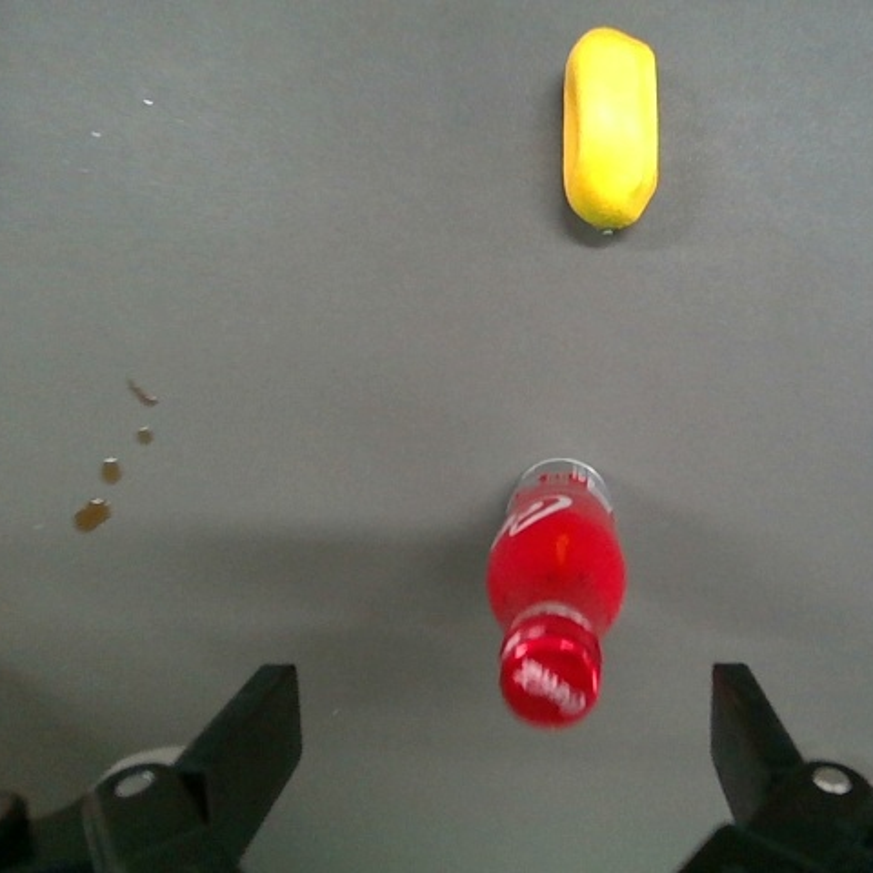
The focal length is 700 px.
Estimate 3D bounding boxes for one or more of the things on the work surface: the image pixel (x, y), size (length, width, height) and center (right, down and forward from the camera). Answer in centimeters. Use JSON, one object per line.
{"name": "red plastic bottle", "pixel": [557, 579], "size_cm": [4.4, 3.9, 19.2], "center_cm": [4.6, 4.0, 26.6]}

